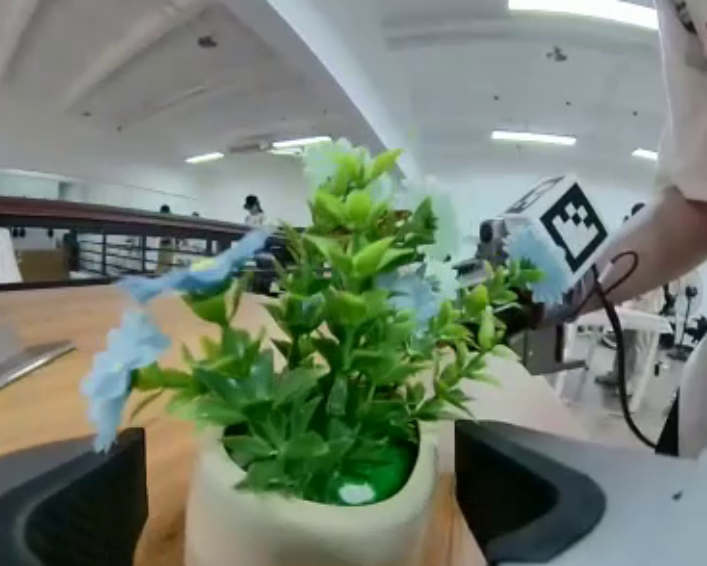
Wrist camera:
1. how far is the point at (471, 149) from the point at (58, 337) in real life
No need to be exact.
Just about 5.6 m.
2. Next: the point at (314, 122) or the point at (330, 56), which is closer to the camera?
The point at (330, 56) is closest.
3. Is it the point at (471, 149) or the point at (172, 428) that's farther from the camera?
The point at (471, 149), I'd say.
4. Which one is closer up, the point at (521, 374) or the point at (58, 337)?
The closer one is the point at (58, 337).
